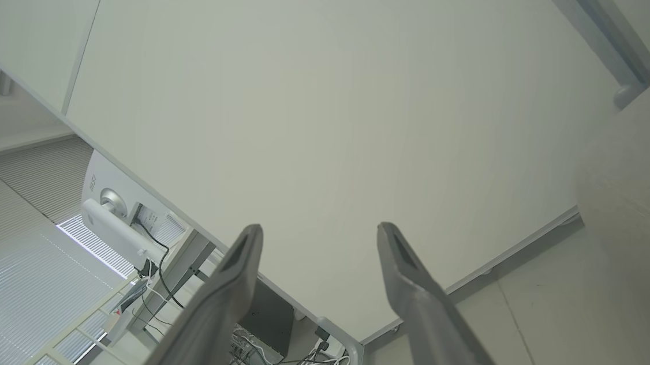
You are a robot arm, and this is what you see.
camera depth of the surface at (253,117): 69 centimetres
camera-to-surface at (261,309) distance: 161 centimetres
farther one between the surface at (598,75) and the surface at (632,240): the surface at (598,75)
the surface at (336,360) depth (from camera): 104 centimetres
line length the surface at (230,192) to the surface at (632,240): 76 centimetres
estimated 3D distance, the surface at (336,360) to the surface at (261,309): 70 centimetres
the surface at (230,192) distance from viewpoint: 78 centimetres
